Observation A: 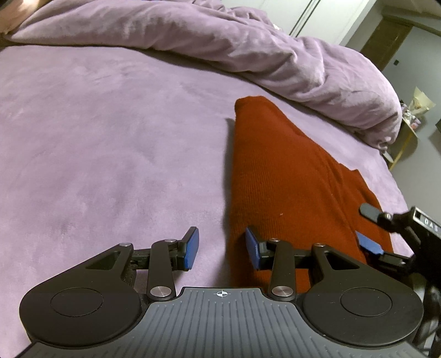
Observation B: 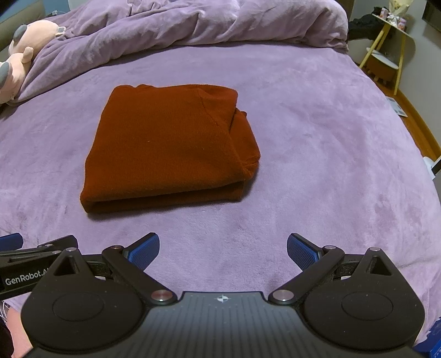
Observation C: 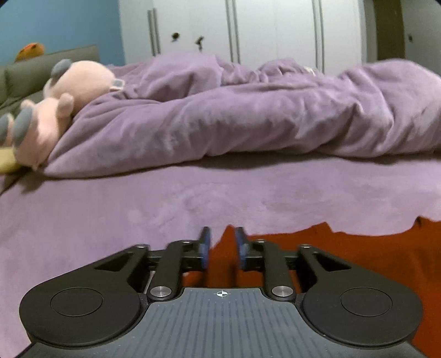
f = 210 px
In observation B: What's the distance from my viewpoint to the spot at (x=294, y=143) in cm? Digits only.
30.2
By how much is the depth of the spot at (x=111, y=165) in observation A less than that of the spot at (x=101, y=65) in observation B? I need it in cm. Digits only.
33.1
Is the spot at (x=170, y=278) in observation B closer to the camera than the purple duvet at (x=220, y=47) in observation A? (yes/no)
Yes
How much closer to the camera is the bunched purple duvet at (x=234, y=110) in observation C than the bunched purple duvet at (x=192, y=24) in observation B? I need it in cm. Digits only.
11.8
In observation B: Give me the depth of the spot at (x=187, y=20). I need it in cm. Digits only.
45.7
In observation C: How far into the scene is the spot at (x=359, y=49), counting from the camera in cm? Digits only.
127.7
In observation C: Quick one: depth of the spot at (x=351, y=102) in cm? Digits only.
32.5
